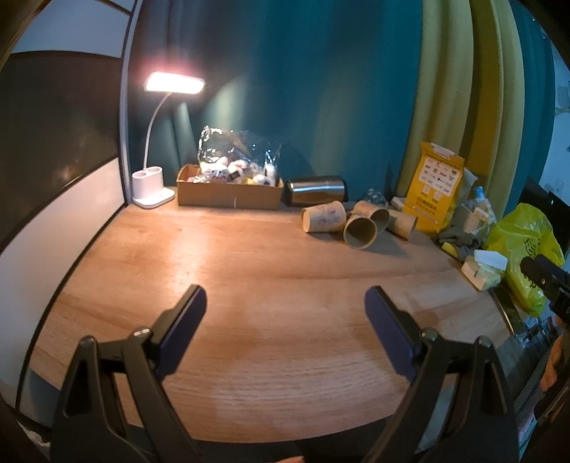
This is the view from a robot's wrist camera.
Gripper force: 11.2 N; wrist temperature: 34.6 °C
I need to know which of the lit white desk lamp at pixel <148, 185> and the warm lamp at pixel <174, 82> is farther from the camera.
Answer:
the lit white desk lamp
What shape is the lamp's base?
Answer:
The lamp's base is round, like a short cylinder.
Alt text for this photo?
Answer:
A wooden table with a lit lamp, a box and assorted items along its back edge, in front of blue and yellow curtains.
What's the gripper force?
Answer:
11.2 N
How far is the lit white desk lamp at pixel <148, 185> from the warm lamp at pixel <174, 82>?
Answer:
10.2 inches
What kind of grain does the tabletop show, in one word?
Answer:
Wood
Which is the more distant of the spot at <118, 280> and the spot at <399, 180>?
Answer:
the spot at <399, 180>
